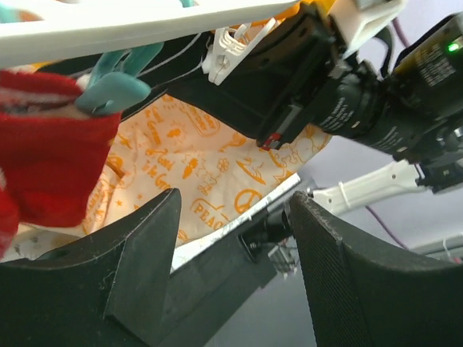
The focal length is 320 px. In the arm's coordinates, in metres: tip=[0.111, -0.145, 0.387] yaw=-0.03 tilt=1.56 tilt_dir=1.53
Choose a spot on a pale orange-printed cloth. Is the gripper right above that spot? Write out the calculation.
Pale orange-printed cloth: at (172, 144)
Spot straight below the gripper: (26, 320)
Gap right in the picture ≈ 0.055 m
Gap up in the picture ≈ 0.184 m
Picture right, in the arm's axes = (cos(yaw), sin(yaw)) = (cos(-0.03), sin(-0.03)) = (1.000, -0.030)
Picture up, in the arm's axes = (-sin(yaw), cos(yaw)) = (0.030, 1.000)
Move = gap right × picture right + gap up × picture up = 0.055 × (1.000, -0.030) + 0.184 × (0.030, 1.000) = (0.061, 0.182) m
New position = tip + move = (0.111, -0.145) + (0.061, 0.182) = (0.172, 0.037) m
Distance to move = √(0.061² + 0.182²) = 0.192 m
Lined up (within 0.02 m)? 0.192 ≥ 0.02, so no
